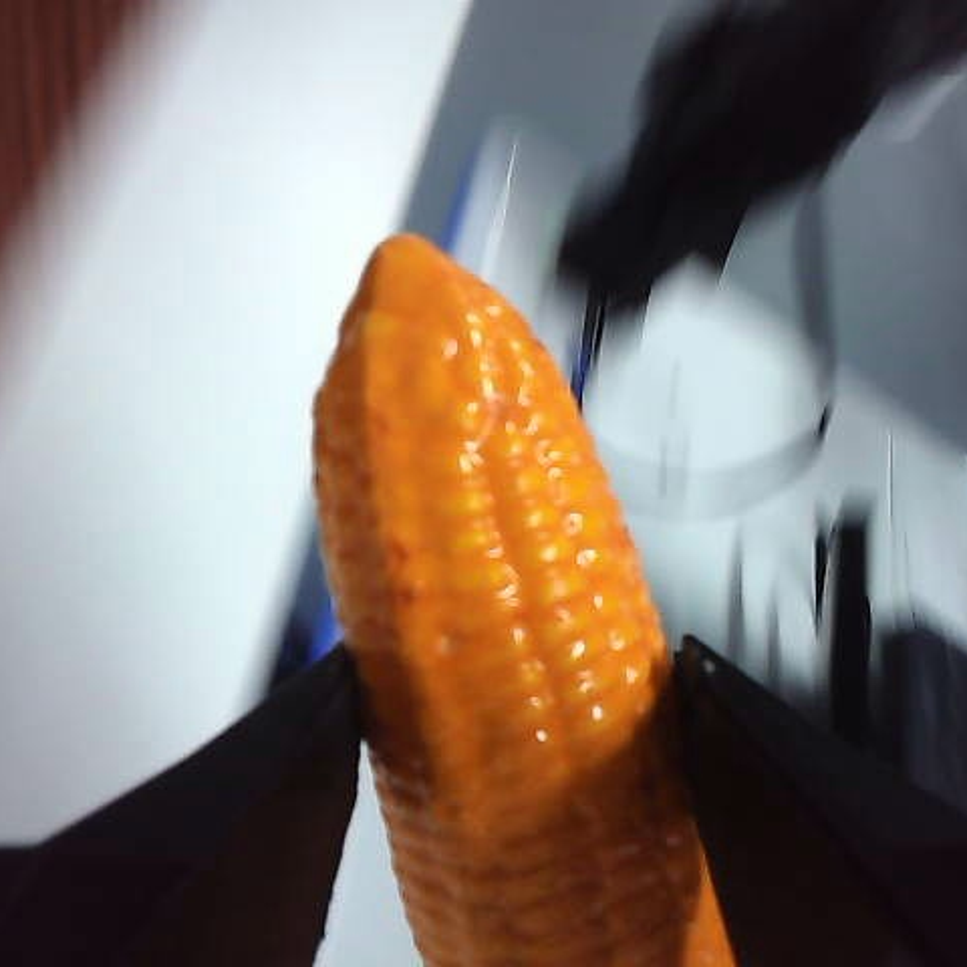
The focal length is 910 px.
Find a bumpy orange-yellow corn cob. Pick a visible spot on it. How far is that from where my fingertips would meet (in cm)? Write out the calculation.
Where the fingertips would meet: at (520, 669), depth: about 13.3 cm
Bumpy orange-yellow corn cob: at (498, 665), depth: about 10.7 cm
Forward = object depth - fingertip depth = 10.7 - 13.3 = -2.6 cm
Right of the fingertips: about -0.3 cm
Down from the fingertips: about -0.6 cm
Straight-line distance = sqrt(forward^2 + right^2 + down^2) = sqrt((-2.6)^2 + (-0.3)^2 + (-0.6)^2) = 2.7 cm
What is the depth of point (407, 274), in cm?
11.3
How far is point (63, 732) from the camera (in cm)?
29.4
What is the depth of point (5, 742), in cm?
28.4
